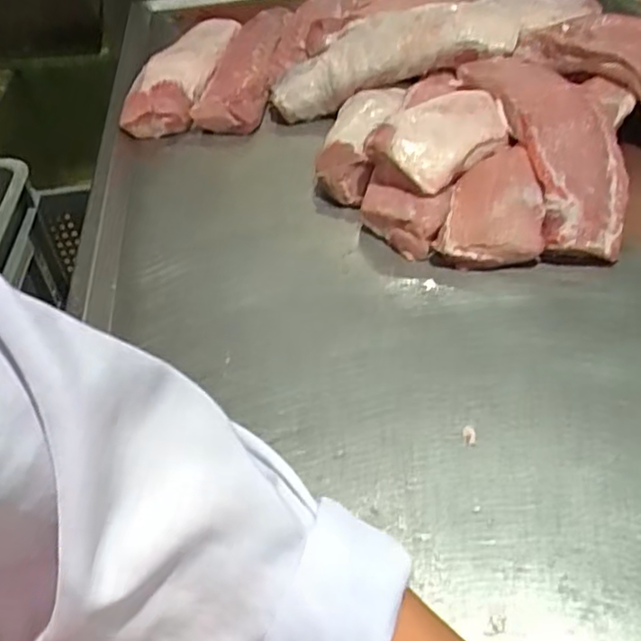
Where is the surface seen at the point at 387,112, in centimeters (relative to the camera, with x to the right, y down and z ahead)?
(11.0, -34.1, 107.8)

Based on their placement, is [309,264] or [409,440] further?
[309,264]

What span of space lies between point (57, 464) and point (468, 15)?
1159mm

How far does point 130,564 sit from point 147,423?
6.0cm

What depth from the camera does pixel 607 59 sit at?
104.4cm

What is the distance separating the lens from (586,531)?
56.2 centimetres

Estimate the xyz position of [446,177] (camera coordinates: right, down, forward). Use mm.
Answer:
(169, -192, 883)

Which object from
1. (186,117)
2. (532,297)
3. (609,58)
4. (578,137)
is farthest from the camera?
(186,117)

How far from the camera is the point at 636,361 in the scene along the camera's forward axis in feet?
2.304

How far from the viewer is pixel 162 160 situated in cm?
110.8

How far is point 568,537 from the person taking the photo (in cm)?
55.9

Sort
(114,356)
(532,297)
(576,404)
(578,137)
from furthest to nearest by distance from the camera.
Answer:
1. (578,137)
2. (532,297)
3. (576,404)
4. (114,356)

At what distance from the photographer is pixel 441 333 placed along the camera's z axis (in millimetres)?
769

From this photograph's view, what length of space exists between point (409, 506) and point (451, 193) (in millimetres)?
460

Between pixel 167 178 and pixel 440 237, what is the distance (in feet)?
1.540

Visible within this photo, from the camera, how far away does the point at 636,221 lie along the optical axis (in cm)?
90.3

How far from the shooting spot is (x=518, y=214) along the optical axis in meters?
0.838

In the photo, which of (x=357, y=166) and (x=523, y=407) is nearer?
(x=523, y=407)

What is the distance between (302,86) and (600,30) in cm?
49.9

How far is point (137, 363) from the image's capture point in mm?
307

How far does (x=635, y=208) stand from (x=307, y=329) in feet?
1.716

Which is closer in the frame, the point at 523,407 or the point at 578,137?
the point at 523,407

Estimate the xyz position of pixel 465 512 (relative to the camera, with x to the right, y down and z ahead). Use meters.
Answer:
(0.130, 0.172, 0.588)
